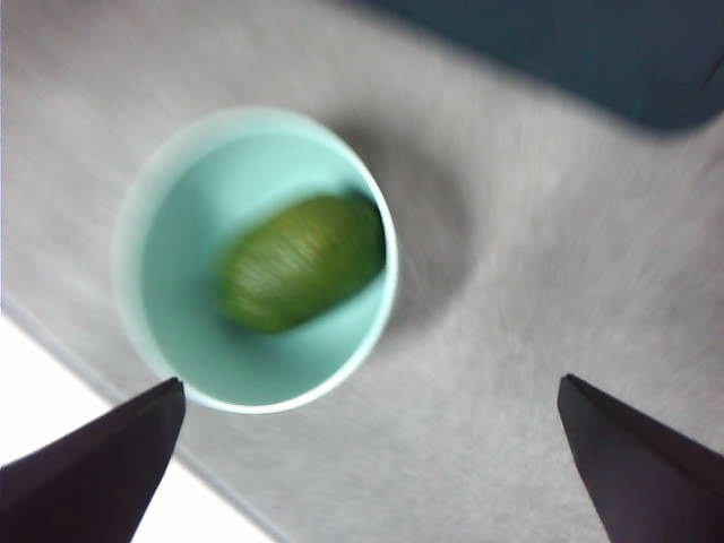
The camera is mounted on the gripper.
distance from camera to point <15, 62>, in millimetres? 325
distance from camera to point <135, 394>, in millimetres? 282
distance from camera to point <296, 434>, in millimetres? 254
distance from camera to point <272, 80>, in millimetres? 271
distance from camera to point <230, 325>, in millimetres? 245
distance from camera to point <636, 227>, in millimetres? 216
